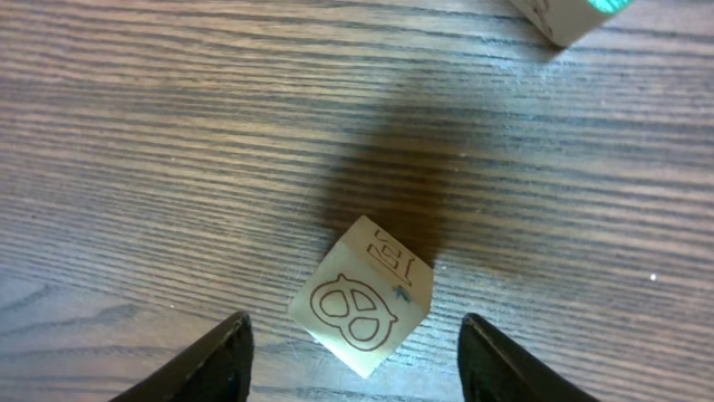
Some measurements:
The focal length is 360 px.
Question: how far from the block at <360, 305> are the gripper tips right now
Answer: 8mm

